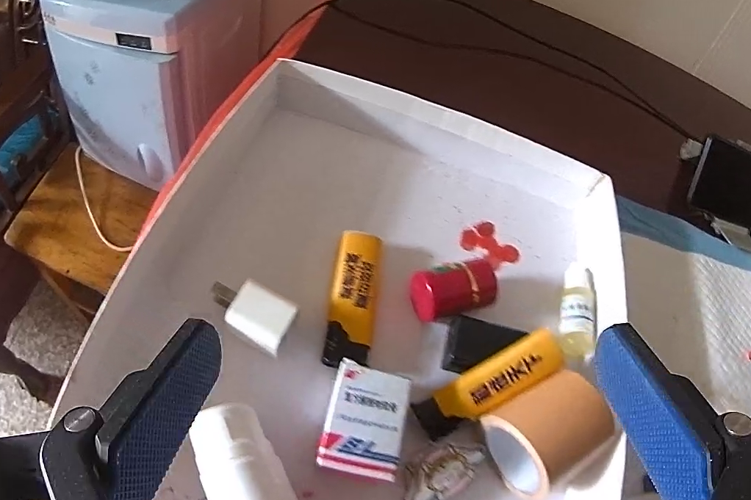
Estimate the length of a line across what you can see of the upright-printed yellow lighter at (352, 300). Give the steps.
Actual span ≈ 2.4 cm
Edges: (329, 297), (376, 303)
Span in pixels = sqrt((376 - 329)^2 + (303 - 297)^2) = 47 px
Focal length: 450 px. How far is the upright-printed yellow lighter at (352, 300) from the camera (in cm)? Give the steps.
Depth = focal length * actual span / span in pixels = 450 * 2.4 / 47 = 23.0 cm
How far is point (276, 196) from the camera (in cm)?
26.7
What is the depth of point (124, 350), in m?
0.176
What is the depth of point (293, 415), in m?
0.193
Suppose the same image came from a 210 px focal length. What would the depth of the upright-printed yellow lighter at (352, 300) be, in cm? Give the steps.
Depth = focal length * actual span / span in pixels = 210 * 2.4 / 47 = 10.7 cm
